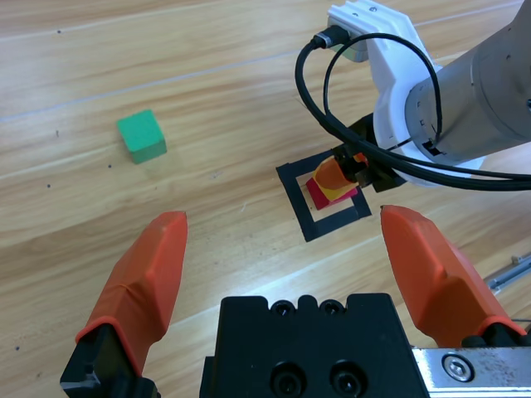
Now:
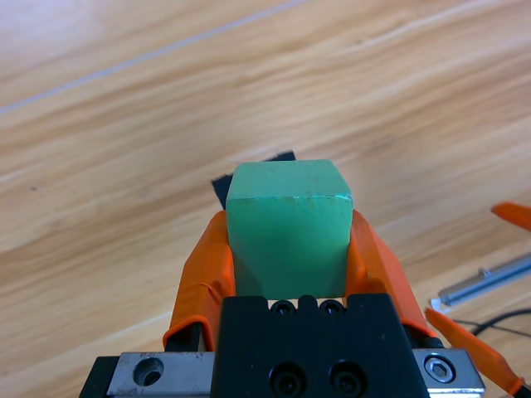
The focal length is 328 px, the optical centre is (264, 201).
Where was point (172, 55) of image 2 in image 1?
[245, 67]
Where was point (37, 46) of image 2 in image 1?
[135, 52]
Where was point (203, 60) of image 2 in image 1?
[269, 73]
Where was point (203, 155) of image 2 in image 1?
[269, 145]
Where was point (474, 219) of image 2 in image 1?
[496, 211]
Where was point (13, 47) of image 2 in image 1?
[115, 51]
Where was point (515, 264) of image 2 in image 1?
out of view
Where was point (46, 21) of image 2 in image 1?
[145, 36]
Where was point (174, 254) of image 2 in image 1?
[242, 234]
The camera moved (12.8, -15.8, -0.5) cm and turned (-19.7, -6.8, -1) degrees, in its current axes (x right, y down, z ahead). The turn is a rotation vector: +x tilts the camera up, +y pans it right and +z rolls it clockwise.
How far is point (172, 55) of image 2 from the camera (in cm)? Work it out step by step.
Same point in image 1: (245, 67)
Lens distortion: small
Without the rotation = (245, 67) rotated by (19.7, 6.8, 1) degrees = (289, -94)
Disparity in y = -94 - 55 = -149 px
Pixels from centre = -94 - 201 = -295 px
Depth = (focal length · move down - pixels from centre · move ahead) / disparity = (328 · (-15.8) - (-295) · (-0.5)) / (-149) = (-5182.4 - 147.5) / (-149) = -5329.9 / (-149) = 35.8 cm
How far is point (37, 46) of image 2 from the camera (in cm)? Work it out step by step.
Same point in image 1: (135, 52)
Lens distortion: small
Without the rotation = (135, 52) rotated by (19.7, 6.8, 1) degrees = (156, -108)
Disparity in y = -108 - 46 = -154 px
Pixels from centre = -108 - 201 = -309 px
Depth = (focal length · move down - pixels from centre · move ahead) / disparity = (328 · (-15.8) - (-309) · (-0.5)) / (-154) = (-5182.4 - 154.5) / (-154) = -5336.9 / (-154) = 34.7 cm
